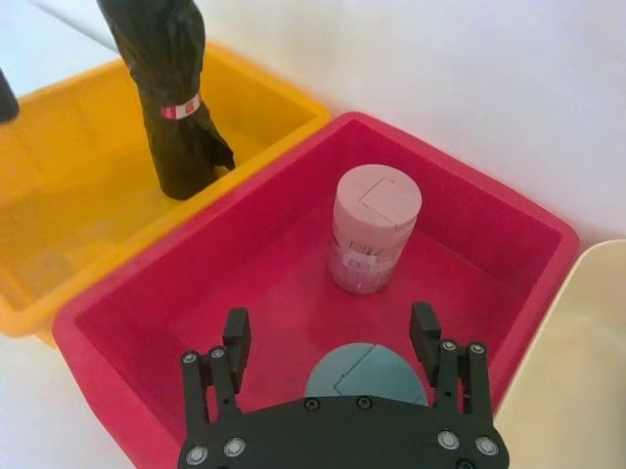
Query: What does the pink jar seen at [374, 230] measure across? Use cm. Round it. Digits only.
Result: 5
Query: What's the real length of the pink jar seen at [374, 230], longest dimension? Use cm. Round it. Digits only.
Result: 9
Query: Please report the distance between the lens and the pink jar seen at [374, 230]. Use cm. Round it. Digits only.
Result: 21
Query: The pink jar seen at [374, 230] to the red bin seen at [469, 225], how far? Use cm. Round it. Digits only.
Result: 10
